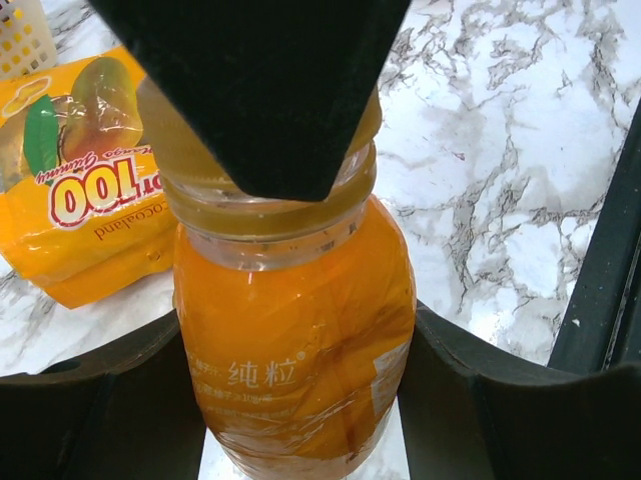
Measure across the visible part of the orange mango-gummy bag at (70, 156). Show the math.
Real size ≈ 14.8 cm
Edge pixels: (52, 69), (101, 298)
Apparent size = sqrt((101 - 52)^2 + (298 - 69)^2) = 234 px
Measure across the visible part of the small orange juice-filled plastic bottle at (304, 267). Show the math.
Real size ≈ 5.1 cm
Edge pixels: (175, 292), (406, 249)
Apparent size = sqrt((406 - 175)^2 + (292 - 249)^2) = 235 px
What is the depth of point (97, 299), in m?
0.24
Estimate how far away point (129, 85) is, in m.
0.26
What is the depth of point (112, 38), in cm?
37.1
